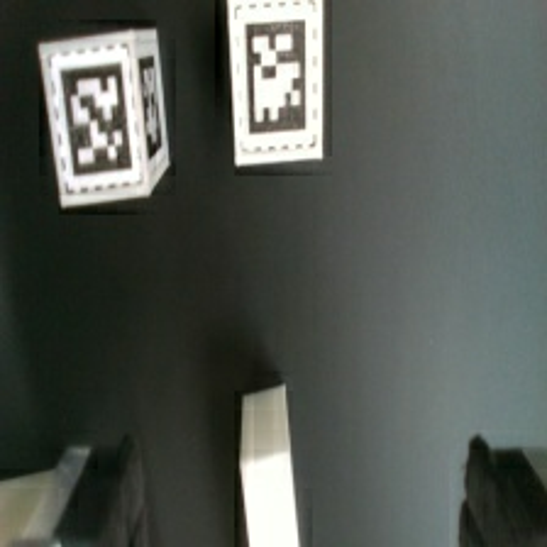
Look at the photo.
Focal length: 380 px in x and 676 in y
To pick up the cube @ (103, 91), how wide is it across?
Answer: Something like 4.0 cm.
